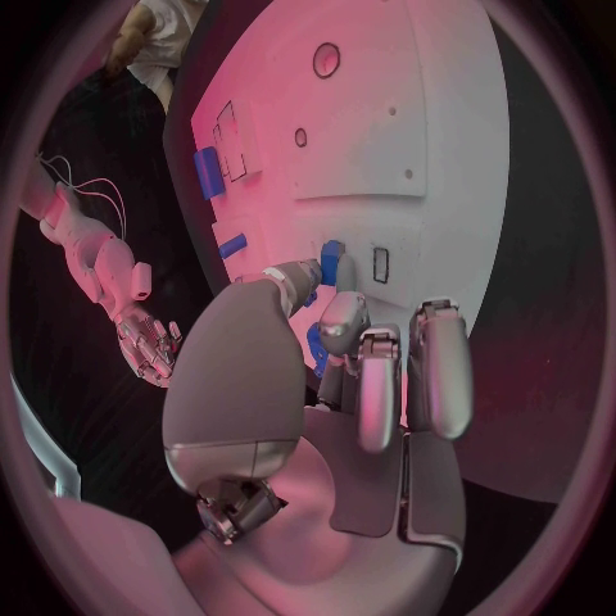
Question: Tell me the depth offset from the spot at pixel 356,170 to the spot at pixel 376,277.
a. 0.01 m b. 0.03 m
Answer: b.

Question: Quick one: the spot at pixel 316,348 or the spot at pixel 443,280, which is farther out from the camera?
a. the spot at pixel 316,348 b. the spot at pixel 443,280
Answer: a.

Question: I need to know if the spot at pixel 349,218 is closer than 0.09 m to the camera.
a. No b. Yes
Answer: a.

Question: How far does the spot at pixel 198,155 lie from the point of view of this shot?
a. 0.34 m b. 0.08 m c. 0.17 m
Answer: c.

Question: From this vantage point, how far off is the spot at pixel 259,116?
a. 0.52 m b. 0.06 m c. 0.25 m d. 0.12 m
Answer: d.

